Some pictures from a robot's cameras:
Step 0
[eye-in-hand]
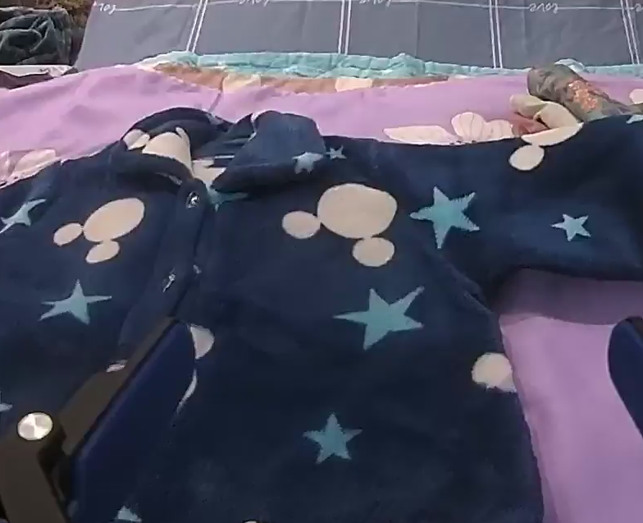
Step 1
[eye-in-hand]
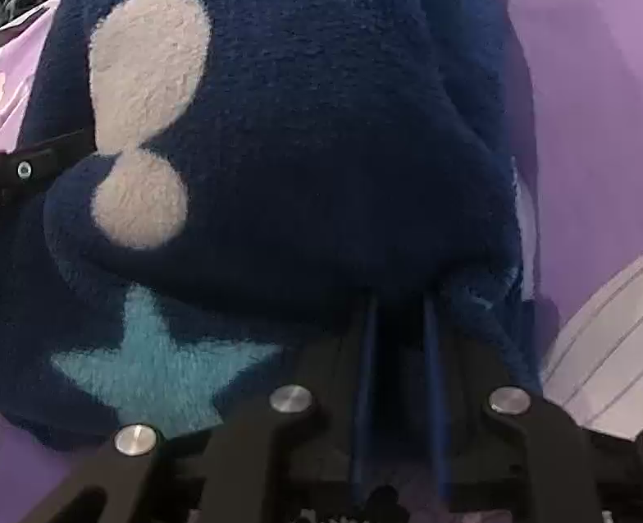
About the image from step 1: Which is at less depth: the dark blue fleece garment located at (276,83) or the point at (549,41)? the dark blue fleece garment located at (276,83)
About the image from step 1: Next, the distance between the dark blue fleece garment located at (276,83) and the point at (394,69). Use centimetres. Best guess: 2.6 cm.
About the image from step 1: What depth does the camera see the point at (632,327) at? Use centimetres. I'd say 9.7 cm.
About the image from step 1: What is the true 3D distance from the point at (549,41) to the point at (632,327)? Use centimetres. It comes to 10.0 cm.
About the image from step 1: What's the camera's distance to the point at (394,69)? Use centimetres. Its depth is about 10.0 cm.
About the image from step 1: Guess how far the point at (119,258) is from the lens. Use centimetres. Roughly 11.9 cm.
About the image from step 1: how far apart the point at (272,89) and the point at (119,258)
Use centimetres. Roughly 5.6 cm.
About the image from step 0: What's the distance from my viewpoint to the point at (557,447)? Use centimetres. Depth: 21.9 cm.
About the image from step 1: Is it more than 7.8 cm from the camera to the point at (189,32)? Yep
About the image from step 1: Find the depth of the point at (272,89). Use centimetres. Close to 10.4 cm.
